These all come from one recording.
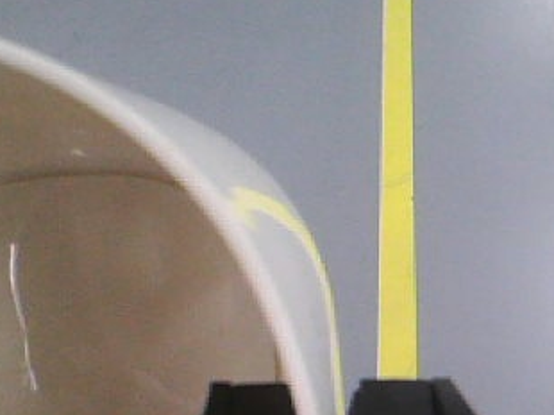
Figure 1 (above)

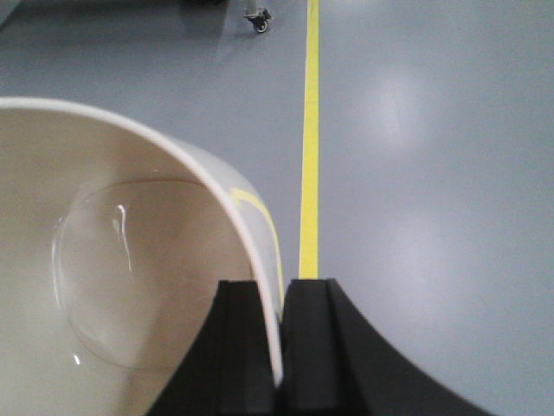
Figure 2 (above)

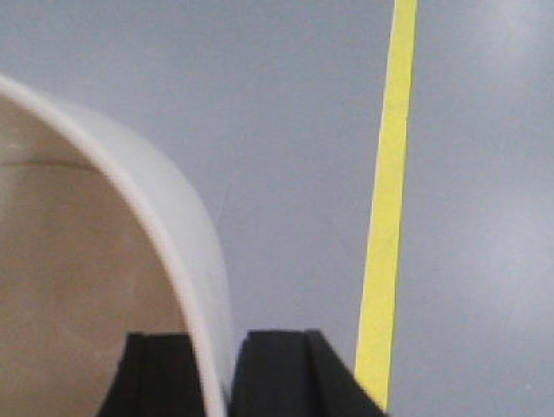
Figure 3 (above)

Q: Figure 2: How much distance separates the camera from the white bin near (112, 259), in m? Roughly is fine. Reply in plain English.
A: The distance from the camera to the white bin near (112, 259) is 0.2m.
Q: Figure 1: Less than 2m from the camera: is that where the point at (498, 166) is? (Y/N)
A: Y
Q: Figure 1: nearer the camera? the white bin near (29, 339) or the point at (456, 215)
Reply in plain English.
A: The white bin near (29, 339) and the point at (456, 215) differ in depth, and the closer of them is the white bin near (29, 339).
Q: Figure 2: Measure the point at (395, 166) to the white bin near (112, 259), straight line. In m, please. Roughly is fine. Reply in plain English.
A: The white bin near (112, 259) lies at a distance from the point at (395, 166) of about 1.3m.
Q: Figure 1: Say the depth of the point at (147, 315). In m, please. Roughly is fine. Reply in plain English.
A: The depth at the point at (147, 315) is 0.2m.
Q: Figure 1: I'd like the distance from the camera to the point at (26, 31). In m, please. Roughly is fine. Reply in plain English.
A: The depth of the point at (26, 31) is 1.7m.
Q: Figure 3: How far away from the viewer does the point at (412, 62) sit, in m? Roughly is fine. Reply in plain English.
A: The z-distance from the camera to the point at (412, 62) is 1.6m.
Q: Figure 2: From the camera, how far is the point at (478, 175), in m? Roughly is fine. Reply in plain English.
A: The point at (478, 175) is at a depth of 1.4m.
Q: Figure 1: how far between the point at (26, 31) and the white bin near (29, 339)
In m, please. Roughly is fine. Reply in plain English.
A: The point at (26, 31) and the white bin near (29, 339) are 1.6m apart.
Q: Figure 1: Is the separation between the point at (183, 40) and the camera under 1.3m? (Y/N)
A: N
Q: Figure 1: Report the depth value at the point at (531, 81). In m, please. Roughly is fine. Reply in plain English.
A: The depth of the point at (531, 81) is 1.5m.
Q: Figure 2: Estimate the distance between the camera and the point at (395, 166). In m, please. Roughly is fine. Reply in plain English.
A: The estimated depth of the point at (395, 166) from the camera is 1.4m.
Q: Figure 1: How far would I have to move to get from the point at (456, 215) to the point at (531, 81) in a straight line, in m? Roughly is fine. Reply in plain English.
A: The point at (456, 215) and the point at (531, 81) sit about 0.3m from each other.
